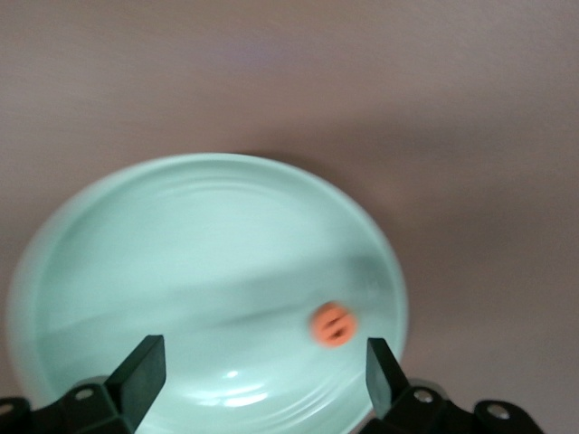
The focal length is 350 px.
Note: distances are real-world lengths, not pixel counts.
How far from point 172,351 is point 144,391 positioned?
0.273 feet

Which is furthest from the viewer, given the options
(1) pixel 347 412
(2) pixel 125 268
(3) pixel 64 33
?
(1) pixel 347 412

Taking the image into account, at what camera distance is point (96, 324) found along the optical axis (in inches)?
7.65

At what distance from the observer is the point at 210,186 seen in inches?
7.10

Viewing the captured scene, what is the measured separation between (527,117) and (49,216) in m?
0.265

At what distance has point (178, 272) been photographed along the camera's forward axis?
195 mm

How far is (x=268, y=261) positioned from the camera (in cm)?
19.9

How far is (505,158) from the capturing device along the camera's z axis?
198mm

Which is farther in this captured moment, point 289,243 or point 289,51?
point 289,243

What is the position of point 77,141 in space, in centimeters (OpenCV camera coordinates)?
(-10.7, -3.9, 17.4)

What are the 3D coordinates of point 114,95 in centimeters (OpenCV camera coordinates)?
(-8.6, -6.0, 16.9)

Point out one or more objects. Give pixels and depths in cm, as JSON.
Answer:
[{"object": "green plate", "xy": [182, 235], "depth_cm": 18.9}]

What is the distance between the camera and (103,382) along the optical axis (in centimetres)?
11.4

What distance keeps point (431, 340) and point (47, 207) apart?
0.789ft

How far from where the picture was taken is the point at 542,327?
0.235 meters

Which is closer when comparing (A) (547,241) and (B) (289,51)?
(B) (289,51)

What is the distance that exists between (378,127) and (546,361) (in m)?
0.208

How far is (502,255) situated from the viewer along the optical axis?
21.6 cm
